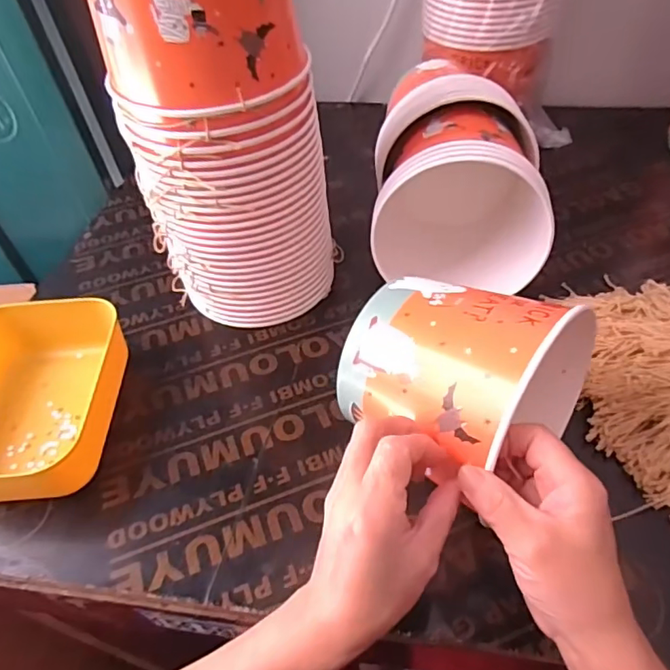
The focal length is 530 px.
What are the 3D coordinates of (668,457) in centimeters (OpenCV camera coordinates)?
(26.4, 9.9, 39.6)

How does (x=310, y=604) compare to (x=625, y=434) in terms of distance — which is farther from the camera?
(x=625, y=434)

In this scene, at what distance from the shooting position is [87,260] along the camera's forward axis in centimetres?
66.0

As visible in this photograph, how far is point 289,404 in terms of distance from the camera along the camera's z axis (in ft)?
1.60

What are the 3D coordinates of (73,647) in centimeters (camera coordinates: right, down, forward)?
(-38.9, 47.3, 77.4)

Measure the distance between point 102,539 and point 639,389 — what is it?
1.486 ft

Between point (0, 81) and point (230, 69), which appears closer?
point (230, 69)

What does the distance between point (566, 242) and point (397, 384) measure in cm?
36.2

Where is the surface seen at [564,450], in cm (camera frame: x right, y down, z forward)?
(13.2, 6.8, 29.3)

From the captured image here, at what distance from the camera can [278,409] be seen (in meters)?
0.49

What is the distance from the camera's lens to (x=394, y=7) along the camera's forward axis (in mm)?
803

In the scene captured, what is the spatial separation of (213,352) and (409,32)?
0.59 m

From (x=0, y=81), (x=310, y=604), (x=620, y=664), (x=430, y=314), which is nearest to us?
(x=620, y=664)

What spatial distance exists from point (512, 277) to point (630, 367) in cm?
13.5

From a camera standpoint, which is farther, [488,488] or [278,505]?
[278,505]

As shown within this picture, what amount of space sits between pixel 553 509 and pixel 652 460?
0.18m

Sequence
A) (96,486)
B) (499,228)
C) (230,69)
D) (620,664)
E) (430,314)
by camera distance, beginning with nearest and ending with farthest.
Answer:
(620,664) < (430,314) < (230,69) < (96,486) < (499,228)

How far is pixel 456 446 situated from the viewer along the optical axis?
31.9 centimetres

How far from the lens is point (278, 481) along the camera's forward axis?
436 mm

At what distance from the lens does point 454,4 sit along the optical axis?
25.79 inches

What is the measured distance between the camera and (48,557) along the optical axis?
413mm

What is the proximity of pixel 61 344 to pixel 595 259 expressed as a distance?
22.63 inches

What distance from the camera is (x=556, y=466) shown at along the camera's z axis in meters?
0.29
